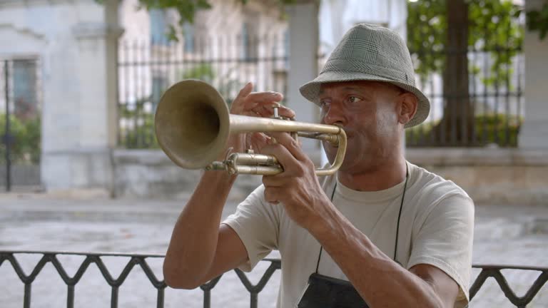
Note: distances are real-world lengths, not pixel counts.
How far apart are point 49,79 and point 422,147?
252 inches

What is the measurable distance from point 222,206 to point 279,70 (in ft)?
45.0

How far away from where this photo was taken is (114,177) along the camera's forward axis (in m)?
11.6

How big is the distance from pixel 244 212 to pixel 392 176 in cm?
53

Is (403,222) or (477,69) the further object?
(477,69)

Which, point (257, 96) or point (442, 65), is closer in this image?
point (257, 96)

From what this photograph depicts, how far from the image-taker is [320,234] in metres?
1.82

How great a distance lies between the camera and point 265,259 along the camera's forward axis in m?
2.80

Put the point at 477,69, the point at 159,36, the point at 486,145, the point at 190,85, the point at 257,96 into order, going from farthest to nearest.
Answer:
1. the point at 159,36
2. the point at 477,69
3. the point at 486,145
4. the point at 257,96
5. the point at 190,85

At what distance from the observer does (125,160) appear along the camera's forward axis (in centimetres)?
1142

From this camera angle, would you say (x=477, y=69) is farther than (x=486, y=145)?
Yes

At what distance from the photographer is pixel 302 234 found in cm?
226

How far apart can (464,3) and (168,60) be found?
511 cm

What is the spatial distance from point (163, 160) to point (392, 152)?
9.24 meters

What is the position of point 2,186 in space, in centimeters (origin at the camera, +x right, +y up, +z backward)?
(-567, -68, -1416)

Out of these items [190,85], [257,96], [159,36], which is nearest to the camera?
[190,85]

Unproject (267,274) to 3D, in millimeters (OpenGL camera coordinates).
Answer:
(-25, -490, -2762)

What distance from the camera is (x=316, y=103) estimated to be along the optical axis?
252 cm

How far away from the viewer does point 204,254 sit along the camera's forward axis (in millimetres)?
2209

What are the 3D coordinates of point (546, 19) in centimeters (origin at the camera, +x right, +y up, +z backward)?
(381, 188, -948)

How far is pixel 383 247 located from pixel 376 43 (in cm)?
66

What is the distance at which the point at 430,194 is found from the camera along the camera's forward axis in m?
2.12

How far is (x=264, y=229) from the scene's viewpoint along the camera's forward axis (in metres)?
2.36
